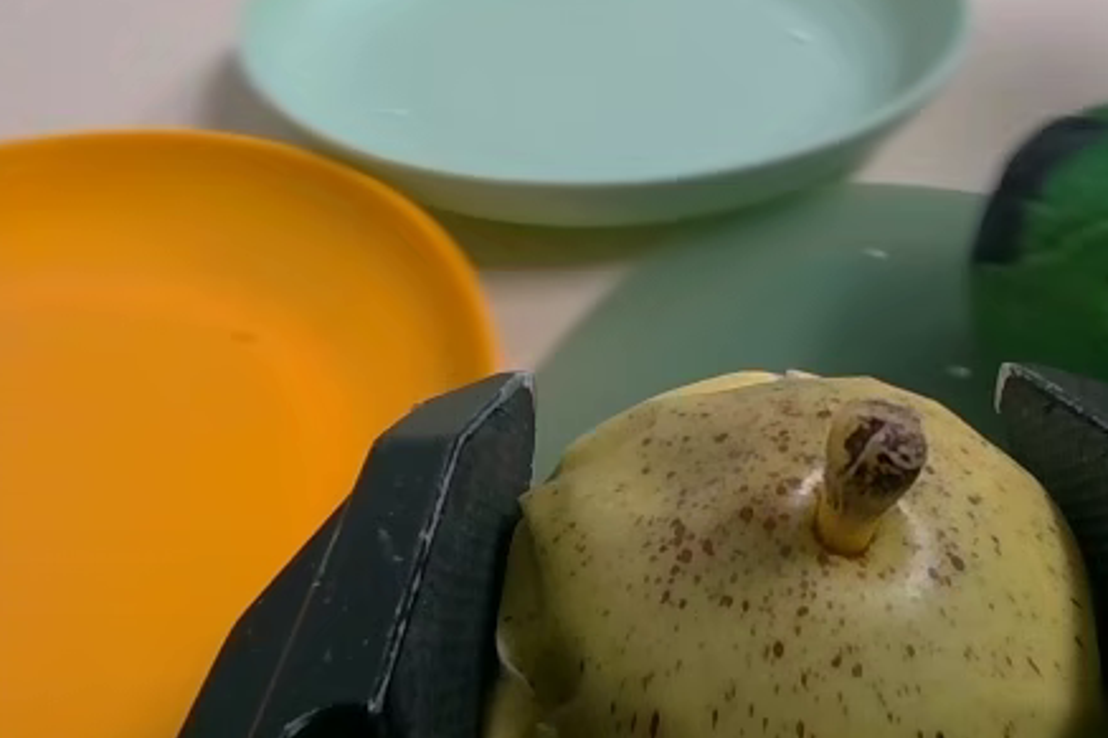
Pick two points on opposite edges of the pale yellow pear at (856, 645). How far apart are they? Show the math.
True span: about 4.5 cm
Edges: (498, 645), (1096, 645)
Span in pixels = 1096 - 498 = 598 px
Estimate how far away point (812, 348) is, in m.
0.194
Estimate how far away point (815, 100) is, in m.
0.260
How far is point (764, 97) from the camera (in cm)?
26.2
